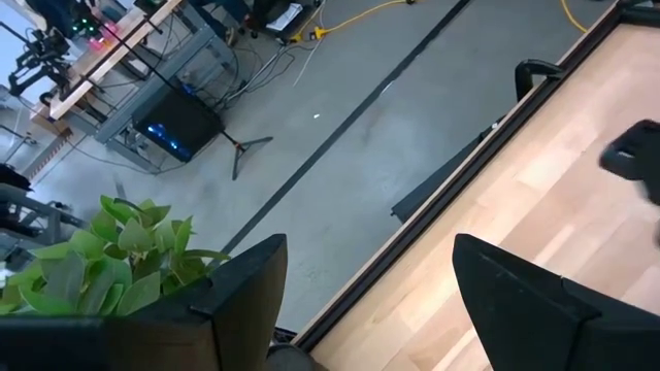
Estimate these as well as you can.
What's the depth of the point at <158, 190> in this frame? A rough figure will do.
2.8 m
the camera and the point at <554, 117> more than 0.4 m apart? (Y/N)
Y
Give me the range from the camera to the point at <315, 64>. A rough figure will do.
2.6 m
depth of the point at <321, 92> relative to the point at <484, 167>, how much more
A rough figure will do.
1.8 m
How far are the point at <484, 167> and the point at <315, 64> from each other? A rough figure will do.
2.3 m
